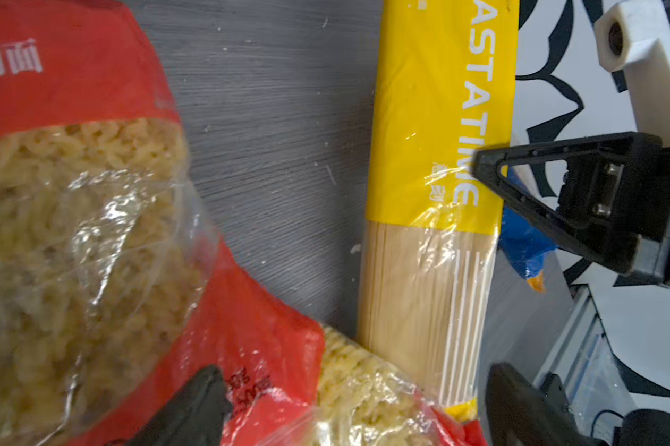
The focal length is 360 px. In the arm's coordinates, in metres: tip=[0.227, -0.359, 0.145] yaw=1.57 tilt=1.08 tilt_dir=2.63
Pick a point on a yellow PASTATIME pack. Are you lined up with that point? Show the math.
Yellow PASTATIME pack: pixel (448, 43)
Spot straight below the gripper: (234, 375)
Offset right in the picture: about 0.079 m
Offset up in the picture: about 0.162 m
Picture right, in the arm's axes = (cos(yaw), sin(yaw)) = (cos(1.57), sin(1.57)) = (0.001, 1.000)
Picture up, in the arm's axes = (-sin(yaw), cos(yaw)) = (-1.000, 0.001)
Move = offset right * picture right + offset up * picture up = 0.079 * (0.001, 1.000) + 0.162 * (-1.000, 0.001) = (-0.162, 0.079) m
Target = tip + move = (0.227, -0.359) + (-0.162, 0.079) = (0.065, -0.280) m
Length of the move = sqrt((-0.162)^2 + 0.079^2) = 0.180 m
Lined up (within 0.02 m)? 0.180 >= 0.02, so no
